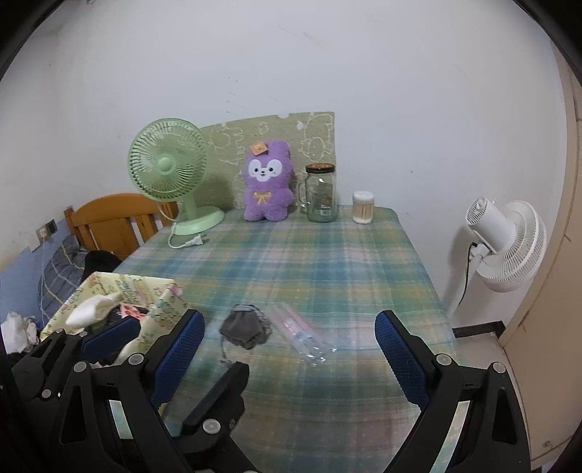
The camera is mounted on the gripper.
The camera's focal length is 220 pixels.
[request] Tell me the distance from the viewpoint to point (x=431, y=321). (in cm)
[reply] about 26.3 centimetres
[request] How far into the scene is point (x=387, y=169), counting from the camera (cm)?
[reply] about 57.1 centimetres
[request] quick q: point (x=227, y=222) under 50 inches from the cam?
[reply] yes
